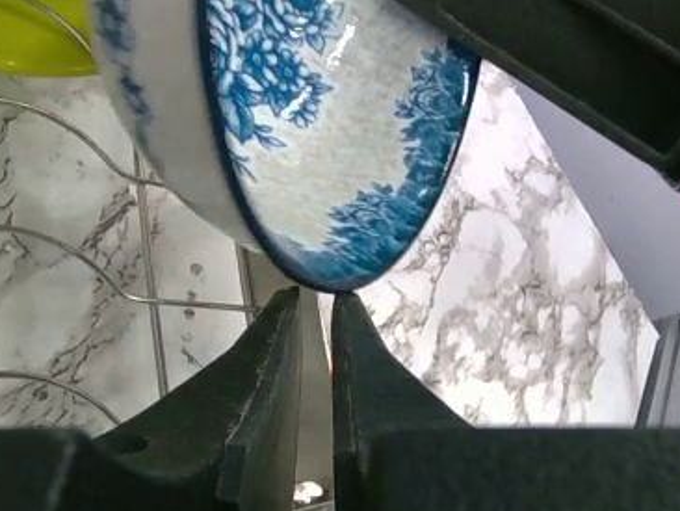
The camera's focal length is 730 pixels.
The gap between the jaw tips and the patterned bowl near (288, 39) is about 0.072 m.
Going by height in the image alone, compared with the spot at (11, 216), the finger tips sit lower.
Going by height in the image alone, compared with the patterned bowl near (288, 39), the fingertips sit lower.
